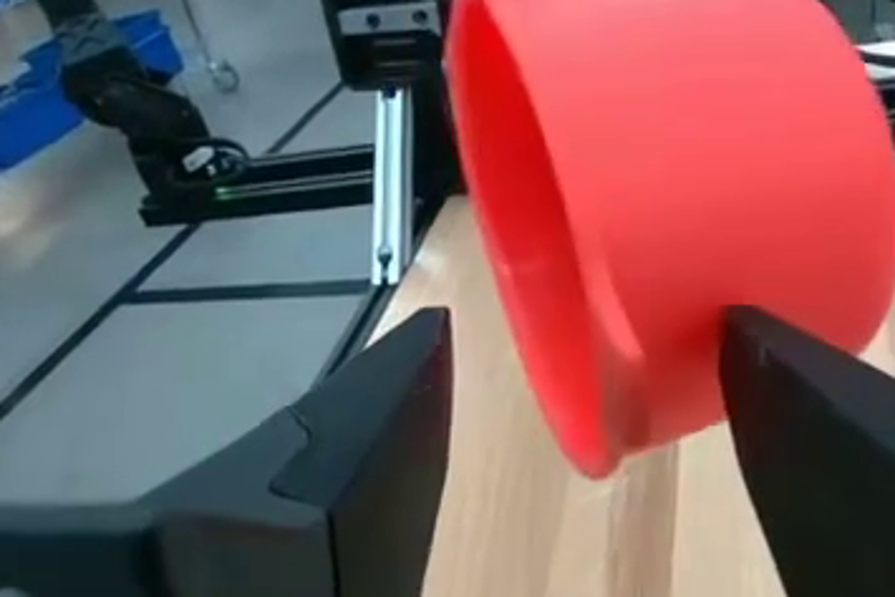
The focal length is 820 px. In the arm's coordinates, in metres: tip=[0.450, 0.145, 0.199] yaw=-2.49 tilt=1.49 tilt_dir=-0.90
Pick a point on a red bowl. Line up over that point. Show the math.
Red bowl: pixel (689, 172)
Spot straight below the gripper: (583, 336)
Error right in the image: about 0.019 m
Error up in the image: about 0.012 m
Image right, in the arm's axes = (cos(yaw), sin(yaw)) = (cos(-2.49), sin(-2.49)) = (-0.795, -0.606)
Image up, in the arm's axes = (-sin(yaw), cos(yaw)) = (0.606, -0.795)
Move = error right * image right + error up * image up = 0.019 * (-0.795, -0.606) + 0.012 * (0.606, -0.795) = (-0.008, -0.021) m
Target = tip + move = (0.450, 0.145) + (-0.008, -0.021) = (0.442, 0.124) m
Length of the move = sqrt((-0.008)^2 + (-0.021)^2) = 0.022 m
Already lined up (within 0.02 m)? 0.022 >= 0.02, so no
